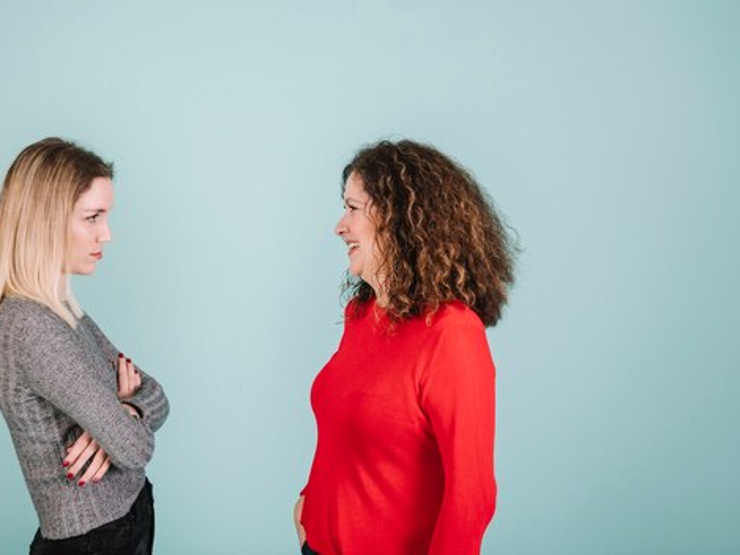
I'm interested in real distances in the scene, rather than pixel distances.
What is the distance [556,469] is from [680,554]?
61 cm

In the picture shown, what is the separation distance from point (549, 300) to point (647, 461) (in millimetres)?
725

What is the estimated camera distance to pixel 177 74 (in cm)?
255

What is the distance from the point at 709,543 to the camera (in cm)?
287

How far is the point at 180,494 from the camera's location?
2.69 m

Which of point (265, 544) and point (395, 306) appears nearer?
point (395, 306)

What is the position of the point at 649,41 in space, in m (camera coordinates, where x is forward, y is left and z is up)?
(2.65, -0.97, 0.82)

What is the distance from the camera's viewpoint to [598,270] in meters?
2.70

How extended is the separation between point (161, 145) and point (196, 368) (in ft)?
2.50

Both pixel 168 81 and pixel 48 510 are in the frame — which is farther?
pixel 168 81

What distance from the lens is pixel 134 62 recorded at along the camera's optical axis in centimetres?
252

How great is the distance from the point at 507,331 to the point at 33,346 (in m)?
1.69

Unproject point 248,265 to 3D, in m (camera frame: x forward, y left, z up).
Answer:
(2.61, 0.41, 0.04)

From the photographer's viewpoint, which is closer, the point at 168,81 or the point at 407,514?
the point at 407,514

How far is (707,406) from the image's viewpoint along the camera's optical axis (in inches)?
110

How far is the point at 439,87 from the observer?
2.62 metres

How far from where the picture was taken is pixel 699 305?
2747 mm

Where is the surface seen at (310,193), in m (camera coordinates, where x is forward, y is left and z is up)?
(2.60, 0.20, 0.29)

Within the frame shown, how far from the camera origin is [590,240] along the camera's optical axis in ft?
8.81

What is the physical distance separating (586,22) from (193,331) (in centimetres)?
172

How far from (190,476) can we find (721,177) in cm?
216
